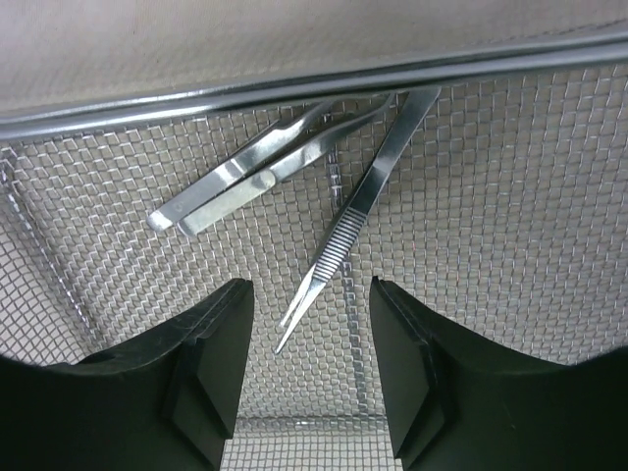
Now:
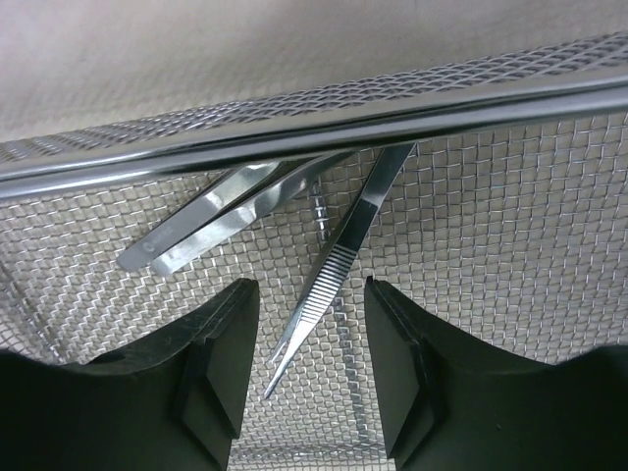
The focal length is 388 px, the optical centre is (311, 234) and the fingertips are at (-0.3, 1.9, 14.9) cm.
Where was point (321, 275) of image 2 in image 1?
[332, 239]
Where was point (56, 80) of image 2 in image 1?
[108, 50]
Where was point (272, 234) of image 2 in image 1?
[290, 199]
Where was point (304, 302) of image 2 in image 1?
[316, 266]
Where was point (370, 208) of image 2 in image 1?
[381, 175]
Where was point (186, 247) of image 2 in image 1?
[212, 208]
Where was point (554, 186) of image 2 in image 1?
[545, 162]
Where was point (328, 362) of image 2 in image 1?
[333, 328]
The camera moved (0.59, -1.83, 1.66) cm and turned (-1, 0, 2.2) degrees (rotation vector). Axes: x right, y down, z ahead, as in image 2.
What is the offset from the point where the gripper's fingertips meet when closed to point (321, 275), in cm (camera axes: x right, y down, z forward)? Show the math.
Match in image 1: (332, 239)
Lens distortion: small
Corrected for the turn = (332, 239) rotated by (1, 0, -2.2) degrees = (332, 231)
Shift in y = 231 − 275 = -44 px
Pixels from centre = 231 − 234 = -3 px
Depth = (focal length × move down − pixels from centre × move ahead) ÷ shift = (388 × (-1.83) − (-3) × 1.66) ÷ (-44) = (-710.04 − (-4.98)) ÷ (-44) = -705.06 ÷ (-44) = 16.0 cm
Right of the camera = (x − centre x) × depth ÷ focal length = (321 − 311) × 16.0 ÷ 388 = 0.4 cm
Down from the camera = (y − centre y) × depth ÷ focal length = (275 − 234) × 16.0 ÷ 388 = 1.7 cm
Offset = (right, down, depth) − fingertips = (0.4, 1.7, 16.0) − (-0.3, 1.9, 14.9) = (0.7, -0.2, 1.1) cm
Between the fingers? maybe
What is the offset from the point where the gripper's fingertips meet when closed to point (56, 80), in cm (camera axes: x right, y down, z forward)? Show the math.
Match in image 1: (108, 50)
Lens distortion: small
Corrected for the turn = (108, 50) rotated by (1, 0, -2.2) degrees = (99, 50)
Shift in x = 99 − 56 = 43 px
Pixels from centre = 99 − 311 = -212 px
Depth = (focal length × move right − pixels from centre × move ahead) ÷ shift = (388 × 0.59 − (-212) × 1.66) ÷ 43 = (228.92 − (-351.92)) ÷ 43 = 580.84 ÷ 43 = 13.5 cm
Right of the camera = (x − centre x) × depth ÷ focal length = (56 − 311) × 13.5 ÷ 388 = -8.9 cm
Down from the camera = (y − centre y) × depth ÷ focal length = (80 − 234) × 13.5 ÷ 388 = -5.4 cm
Offset = (right, down, depth) − fingertips = (-8.9, -5.4, 13.5) − (-0.3, 1.9, 14.9) = (-8.6, -7.3, -1.4) cm
Between the fingers? no
